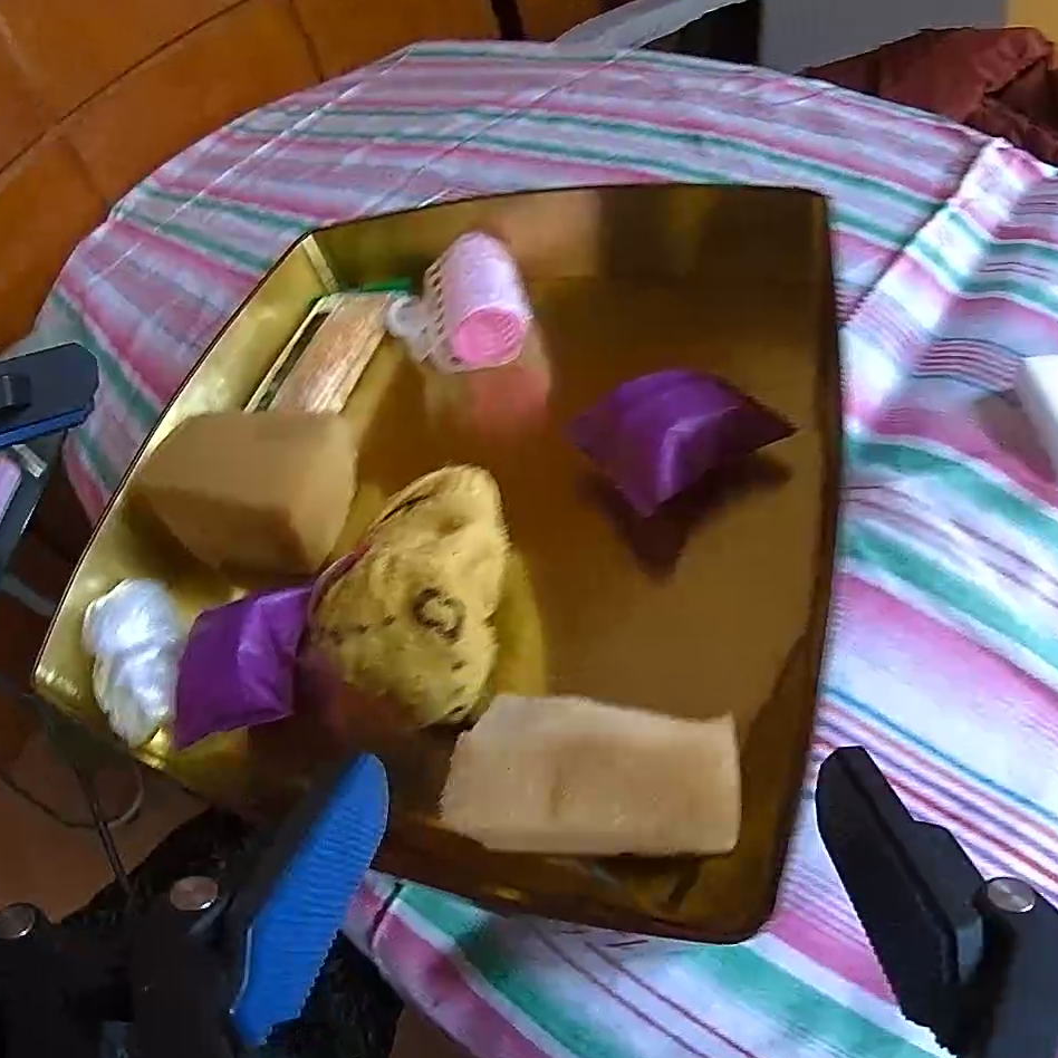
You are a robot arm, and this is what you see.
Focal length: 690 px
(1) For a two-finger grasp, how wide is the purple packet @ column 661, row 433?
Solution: It's about 5.6cm across.
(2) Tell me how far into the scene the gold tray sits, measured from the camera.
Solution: Maybe 22.6cm.
